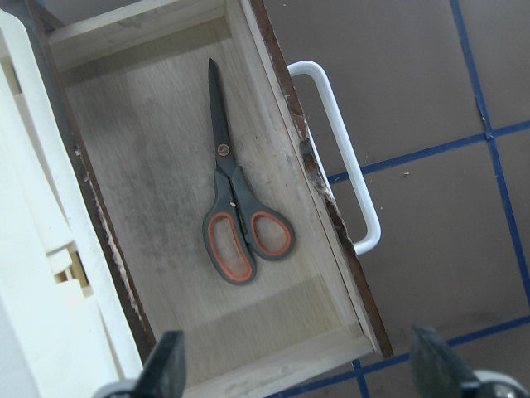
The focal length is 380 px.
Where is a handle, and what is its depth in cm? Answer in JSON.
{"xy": [228, 253], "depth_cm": 34.1}
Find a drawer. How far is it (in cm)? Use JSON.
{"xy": [126, 72], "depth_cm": 32.9}
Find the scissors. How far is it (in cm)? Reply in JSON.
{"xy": [238, 224], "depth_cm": 33.3}
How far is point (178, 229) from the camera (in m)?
0.338
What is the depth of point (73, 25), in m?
0.278
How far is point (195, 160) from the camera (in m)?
0.338
